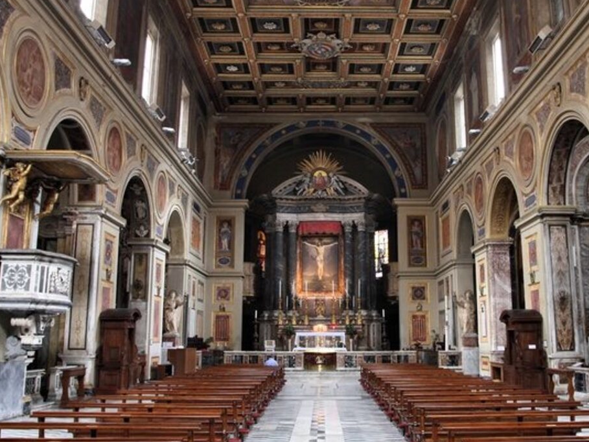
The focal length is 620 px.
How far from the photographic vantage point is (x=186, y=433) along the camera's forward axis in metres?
5.33

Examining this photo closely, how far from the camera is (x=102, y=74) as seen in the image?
13.0 metres

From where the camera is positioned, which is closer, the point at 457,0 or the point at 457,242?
the point at 457,0

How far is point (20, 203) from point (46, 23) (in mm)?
3214

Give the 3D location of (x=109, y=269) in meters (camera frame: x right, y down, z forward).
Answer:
(-3.94, 1.04, 13.51)

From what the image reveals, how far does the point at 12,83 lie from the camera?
9.46 m

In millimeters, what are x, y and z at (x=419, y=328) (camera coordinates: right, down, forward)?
(4832, 4142, 23810)

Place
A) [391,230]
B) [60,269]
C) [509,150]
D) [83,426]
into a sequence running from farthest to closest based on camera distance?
[391,230] > [509,150] > [60,269] > [83,426]

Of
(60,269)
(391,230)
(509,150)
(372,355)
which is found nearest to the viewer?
(60,269)

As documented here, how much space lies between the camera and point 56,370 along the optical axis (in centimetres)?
1154

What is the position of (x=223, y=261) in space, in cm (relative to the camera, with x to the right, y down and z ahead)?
(-280, 160, 2476)

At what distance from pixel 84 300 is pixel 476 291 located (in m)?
11.7

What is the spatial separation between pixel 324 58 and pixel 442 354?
1045 centimetres

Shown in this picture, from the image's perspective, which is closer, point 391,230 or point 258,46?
point 258,46

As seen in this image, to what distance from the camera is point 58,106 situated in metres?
11.0

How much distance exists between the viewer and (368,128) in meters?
25.6

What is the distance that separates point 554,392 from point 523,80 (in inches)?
256

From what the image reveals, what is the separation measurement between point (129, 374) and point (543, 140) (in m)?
9.86

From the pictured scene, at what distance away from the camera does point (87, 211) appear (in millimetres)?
12767

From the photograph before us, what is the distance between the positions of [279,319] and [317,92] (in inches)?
368

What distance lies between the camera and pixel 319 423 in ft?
31.7

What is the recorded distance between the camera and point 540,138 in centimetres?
1278

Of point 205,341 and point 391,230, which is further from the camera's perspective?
point 391,230
